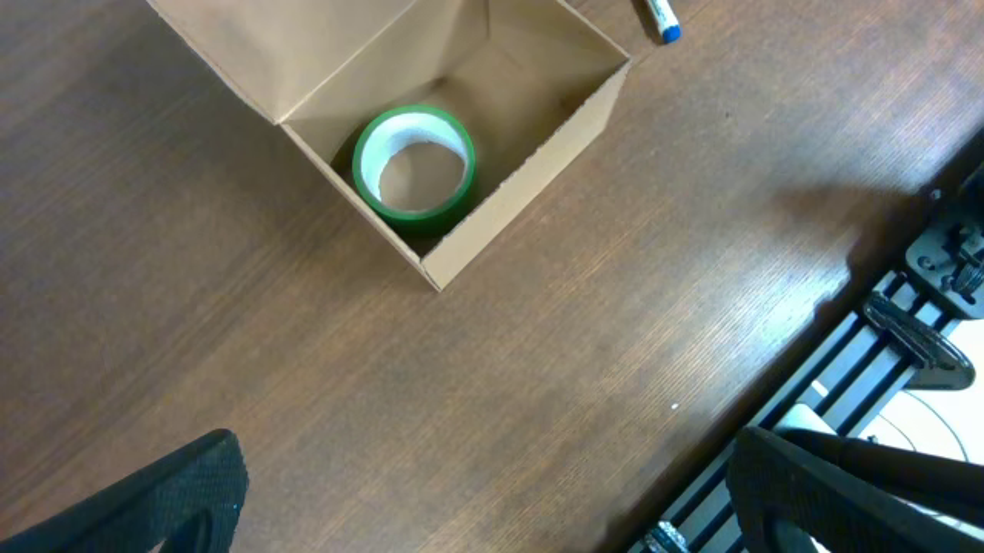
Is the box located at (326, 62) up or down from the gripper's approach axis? In the gripper's frame, pointing straight at the box located at (326, 62) requires the gripper to move up.
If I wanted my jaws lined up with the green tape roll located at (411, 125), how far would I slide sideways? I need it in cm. To be in line with the green tape roll located at (411, 125), the fingertips should slide 6.3 centimetres left.
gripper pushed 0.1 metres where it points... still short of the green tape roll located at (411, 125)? Yes
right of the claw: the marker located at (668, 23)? Yes
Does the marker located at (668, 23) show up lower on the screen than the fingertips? No.
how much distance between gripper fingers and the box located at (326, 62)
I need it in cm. Measured from the fingertips, the box located at (326, 62) is 31.1 centimetres away.
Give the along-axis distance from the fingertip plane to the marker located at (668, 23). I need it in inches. Looking down the gripper's axis, the fingertips are behind the marker located at (668, 23) by 15.7 inches.
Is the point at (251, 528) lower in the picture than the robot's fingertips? Yes.
